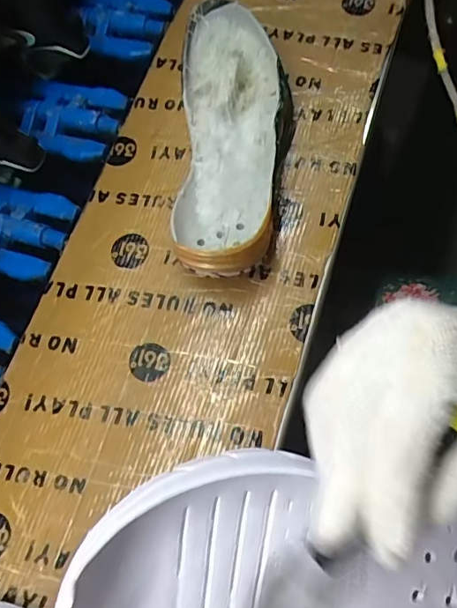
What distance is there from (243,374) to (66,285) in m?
0.174

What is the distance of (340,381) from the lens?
0.223 metres

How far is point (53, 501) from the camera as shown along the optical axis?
39.3 cm

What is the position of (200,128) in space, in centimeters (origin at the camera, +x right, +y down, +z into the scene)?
(-2.4, -15.6, 44.4)

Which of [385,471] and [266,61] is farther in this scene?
[266,61]

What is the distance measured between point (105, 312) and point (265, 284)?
0.453 feet

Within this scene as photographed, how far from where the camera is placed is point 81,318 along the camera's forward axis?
1.433 ft

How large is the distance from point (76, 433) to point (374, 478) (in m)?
0.277

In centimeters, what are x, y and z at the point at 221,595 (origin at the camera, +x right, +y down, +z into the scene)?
(-0.3, 13.7, 24.3)

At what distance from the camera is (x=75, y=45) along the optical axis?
1.764 ft

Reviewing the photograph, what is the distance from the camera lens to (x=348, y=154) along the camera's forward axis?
17.81 inches

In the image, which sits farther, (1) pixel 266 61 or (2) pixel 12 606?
(1) pixel 266 61

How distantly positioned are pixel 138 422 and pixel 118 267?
0.134m

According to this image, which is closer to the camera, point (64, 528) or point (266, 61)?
point (64, 528)

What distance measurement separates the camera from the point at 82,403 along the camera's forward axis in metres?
0.414

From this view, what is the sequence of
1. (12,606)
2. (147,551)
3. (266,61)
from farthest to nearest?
1. (266,61)
2. (12,606)
3. (147,551)

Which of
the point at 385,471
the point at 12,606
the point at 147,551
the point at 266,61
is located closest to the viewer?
the point at 385,471

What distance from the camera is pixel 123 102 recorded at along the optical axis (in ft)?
1.826

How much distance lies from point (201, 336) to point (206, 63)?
251mm

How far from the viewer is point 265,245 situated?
39.8 centimetres

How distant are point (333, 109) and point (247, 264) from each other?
192 mm

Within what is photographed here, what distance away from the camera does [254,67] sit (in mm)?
455

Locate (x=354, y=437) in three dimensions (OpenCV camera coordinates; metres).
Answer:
(0.051, 0.054, 0.204)
